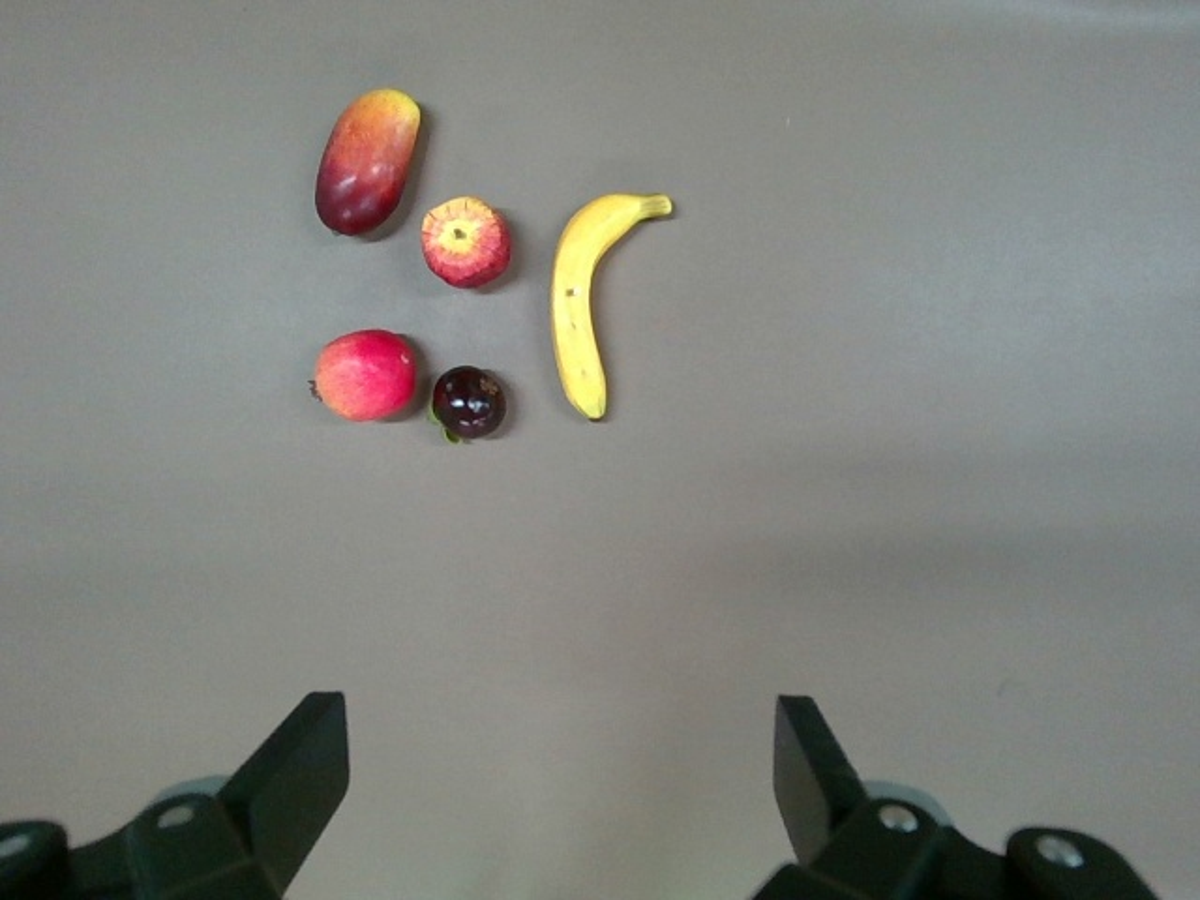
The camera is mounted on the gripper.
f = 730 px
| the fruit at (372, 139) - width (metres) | 0.063 |
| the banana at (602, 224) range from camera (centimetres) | 58.0 |
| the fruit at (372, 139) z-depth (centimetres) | 56.3 |
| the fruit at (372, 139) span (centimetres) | 11.8 |
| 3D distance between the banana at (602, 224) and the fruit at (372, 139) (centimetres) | 19.1 |
